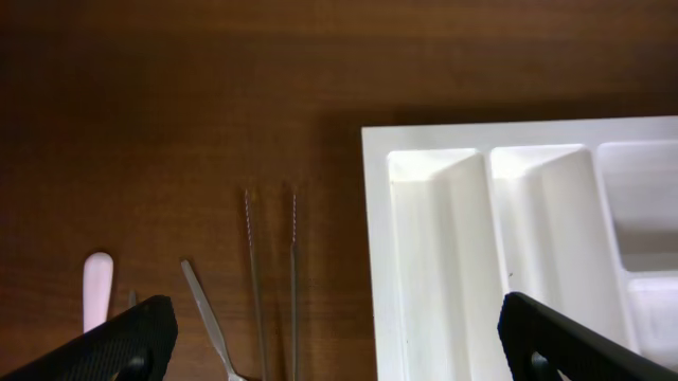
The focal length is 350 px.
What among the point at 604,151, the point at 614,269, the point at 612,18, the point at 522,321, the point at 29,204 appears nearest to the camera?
the point at 522,321

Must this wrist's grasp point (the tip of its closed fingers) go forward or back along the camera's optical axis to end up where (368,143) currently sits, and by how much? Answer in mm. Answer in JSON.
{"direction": "forward", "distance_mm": 161}

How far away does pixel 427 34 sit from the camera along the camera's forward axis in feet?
1.10

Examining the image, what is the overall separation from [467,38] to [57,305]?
0.43m

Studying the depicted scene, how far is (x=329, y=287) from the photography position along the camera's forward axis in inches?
11.10

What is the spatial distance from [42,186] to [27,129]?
58mm

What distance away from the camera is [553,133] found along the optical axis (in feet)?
0.85

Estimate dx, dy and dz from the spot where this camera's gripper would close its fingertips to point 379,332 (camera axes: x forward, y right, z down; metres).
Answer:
(0.132, 0.027, 0.060)

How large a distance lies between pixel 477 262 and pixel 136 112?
0.32 m

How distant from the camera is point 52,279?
280 millimetres

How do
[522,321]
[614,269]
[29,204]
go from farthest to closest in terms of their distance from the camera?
[29,204]
[614,269]
[522,321]

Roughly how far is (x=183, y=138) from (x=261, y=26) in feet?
0.43

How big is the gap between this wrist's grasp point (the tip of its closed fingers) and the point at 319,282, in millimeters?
193

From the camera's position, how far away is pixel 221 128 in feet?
1.02

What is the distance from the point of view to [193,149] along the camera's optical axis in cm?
30.6

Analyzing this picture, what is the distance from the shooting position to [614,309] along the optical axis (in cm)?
23.9

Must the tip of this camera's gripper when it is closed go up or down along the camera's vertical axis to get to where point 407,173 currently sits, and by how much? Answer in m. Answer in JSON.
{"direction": "up", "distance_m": 0.049}

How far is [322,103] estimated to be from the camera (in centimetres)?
31.7

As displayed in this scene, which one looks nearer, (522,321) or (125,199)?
(522,321)

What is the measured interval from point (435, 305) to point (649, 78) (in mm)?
302

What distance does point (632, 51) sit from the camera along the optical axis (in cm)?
33.4

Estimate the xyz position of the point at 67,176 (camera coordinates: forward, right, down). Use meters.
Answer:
(0.299, -0.240, -0.014)

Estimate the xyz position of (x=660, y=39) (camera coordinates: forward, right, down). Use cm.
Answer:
(33.6, 31.6, -15.0)

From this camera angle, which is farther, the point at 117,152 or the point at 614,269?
the point at 117,152

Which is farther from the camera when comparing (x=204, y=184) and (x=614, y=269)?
(x=204, y=184)

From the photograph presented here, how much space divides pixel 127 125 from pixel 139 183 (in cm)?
5.7

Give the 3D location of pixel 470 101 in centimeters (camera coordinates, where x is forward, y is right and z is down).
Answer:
(32.0, 12.2, -8.5)
